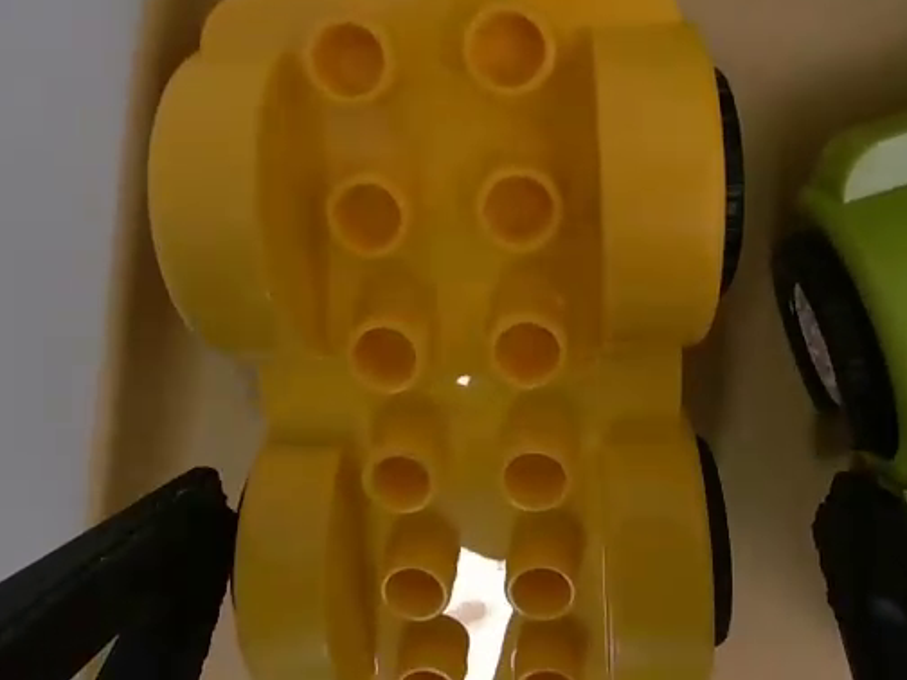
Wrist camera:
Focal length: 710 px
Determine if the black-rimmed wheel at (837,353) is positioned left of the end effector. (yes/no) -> no
